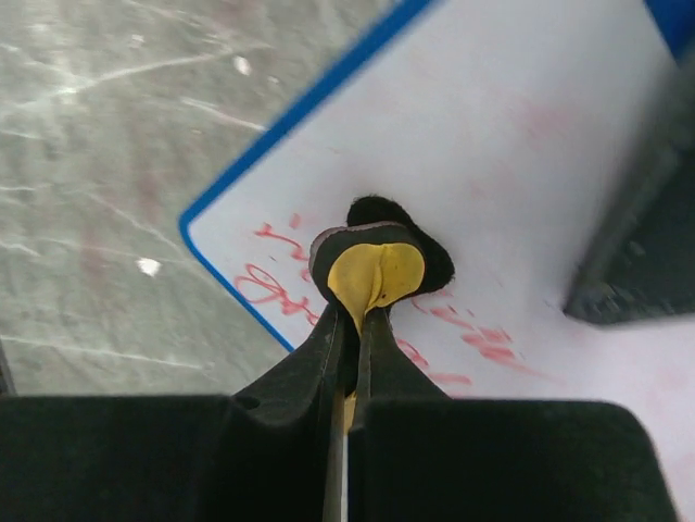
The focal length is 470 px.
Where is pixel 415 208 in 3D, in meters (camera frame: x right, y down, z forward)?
(0.019, -0.015, 0.132)

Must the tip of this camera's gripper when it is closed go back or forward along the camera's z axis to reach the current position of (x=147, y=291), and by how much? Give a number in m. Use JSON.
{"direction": "forward", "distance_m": 0.089}

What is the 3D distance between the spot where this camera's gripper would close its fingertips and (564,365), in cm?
7.2

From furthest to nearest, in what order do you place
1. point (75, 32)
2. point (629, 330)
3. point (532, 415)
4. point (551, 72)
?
point (75, 32)
point (629, 330)
point (551, 72)
point (532, 415)

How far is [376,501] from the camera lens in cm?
2.9

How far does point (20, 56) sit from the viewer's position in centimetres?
21.1

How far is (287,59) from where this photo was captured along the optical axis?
229 millimetres

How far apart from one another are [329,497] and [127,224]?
0.198m

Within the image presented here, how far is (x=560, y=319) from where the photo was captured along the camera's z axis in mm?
140

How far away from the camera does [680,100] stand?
0.267ft

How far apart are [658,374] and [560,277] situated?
0.047m

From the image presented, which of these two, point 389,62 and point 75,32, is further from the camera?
point 75,32

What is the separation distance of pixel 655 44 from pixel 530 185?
39 millimetres

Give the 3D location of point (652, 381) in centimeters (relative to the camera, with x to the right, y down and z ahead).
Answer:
(9.5, 3.7, 14.0)

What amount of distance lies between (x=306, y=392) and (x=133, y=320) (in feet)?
0.614

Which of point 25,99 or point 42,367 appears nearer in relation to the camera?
point 25,99

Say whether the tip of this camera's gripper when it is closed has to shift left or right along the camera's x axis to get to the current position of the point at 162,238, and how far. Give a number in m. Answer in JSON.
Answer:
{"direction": "left", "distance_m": 0.093}

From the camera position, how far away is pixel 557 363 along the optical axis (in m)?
0.155

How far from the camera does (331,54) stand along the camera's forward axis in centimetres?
23.2

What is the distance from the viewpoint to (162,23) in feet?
0.713

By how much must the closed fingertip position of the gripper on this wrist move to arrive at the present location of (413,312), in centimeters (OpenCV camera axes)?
(2.0, 0.1, 2.0)

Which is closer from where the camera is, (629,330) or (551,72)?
(551,72)

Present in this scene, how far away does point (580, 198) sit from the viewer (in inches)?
4.32

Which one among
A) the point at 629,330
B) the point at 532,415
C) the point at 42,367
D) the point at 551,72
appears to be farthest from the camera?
the point at 42,367

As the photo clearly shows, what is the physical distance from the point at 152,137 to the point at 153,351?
0.347 feet

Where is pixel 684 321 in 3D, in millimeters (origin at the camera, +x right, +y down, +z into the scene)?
(92, 16, 122)
